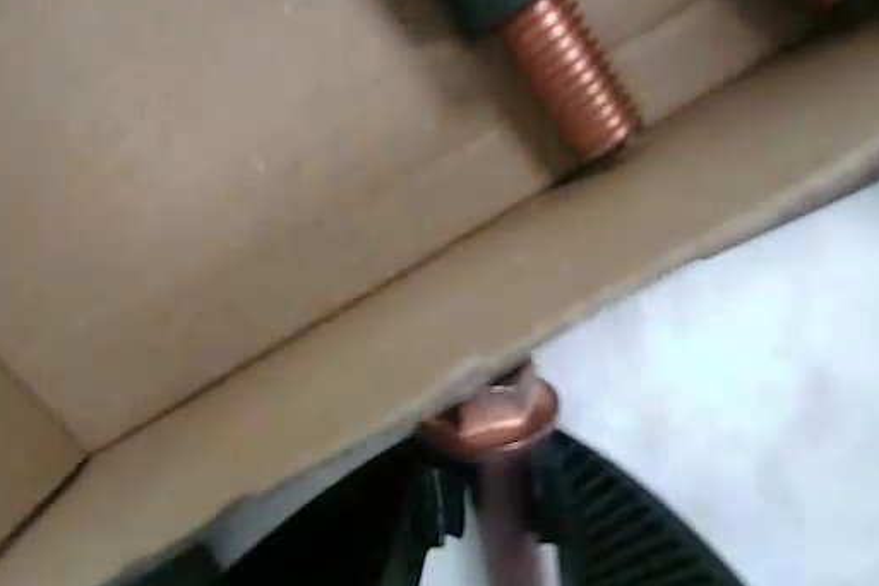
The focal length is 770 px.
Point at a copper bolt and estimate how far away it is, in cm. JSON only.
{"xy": [556, 48], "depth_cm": 9.7}
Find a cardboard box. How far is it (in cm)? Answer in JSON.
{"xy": [266, 223], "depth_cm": 11.5}
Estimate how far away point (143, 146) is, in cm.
11.1
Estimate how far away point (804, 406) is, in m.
0.125
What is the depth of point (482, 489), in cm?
11.8
